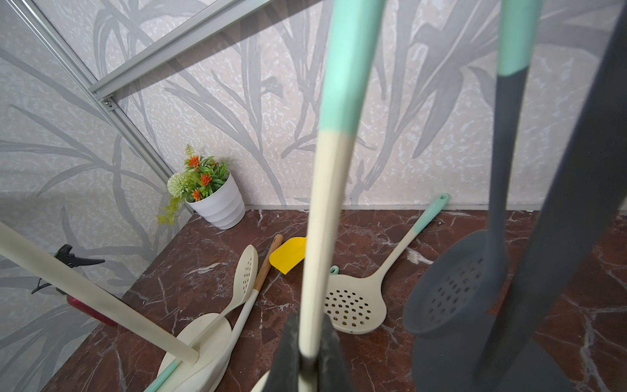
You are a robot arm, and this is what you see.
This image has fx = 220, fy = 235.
(1) Estimate how far from the lens the cream shaft located at column 324, row 210 is.
A) 0.055 meters
B) 0.210 meters
C) 0.108 meters
Solution: A
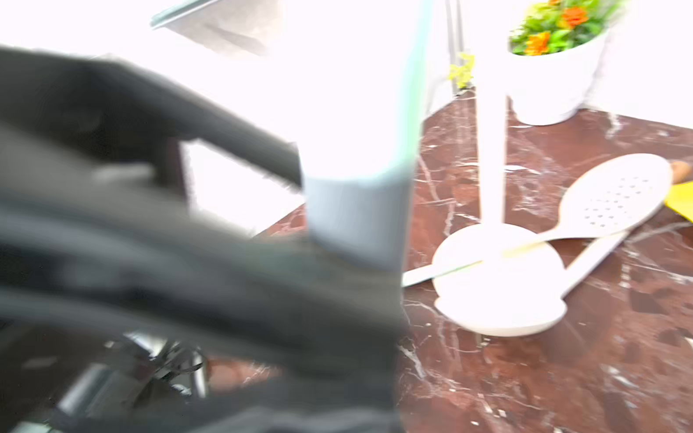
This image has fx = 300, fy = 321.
(2) Estimate how far from the lens the surface at column 176, row 393 is.
A) 0.376 meters
B) 0.609 meters
Solution: A
